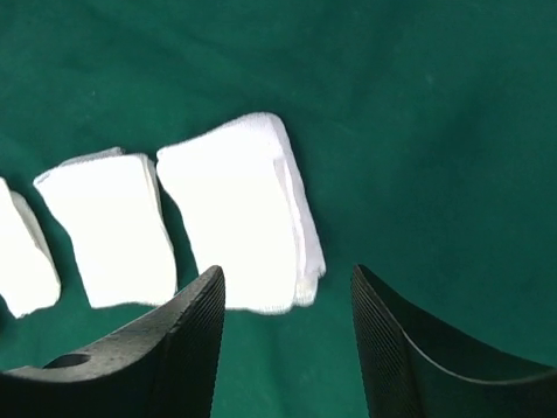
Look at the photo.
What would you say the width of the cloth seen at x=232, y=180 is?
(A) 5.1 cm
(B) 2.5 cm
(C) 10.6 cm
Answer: (A) 5.1 cm
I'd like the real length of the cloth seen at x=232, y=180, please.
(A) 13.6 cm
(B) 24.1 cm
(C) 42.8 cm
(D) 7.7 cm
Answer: (D) 7.7 cm
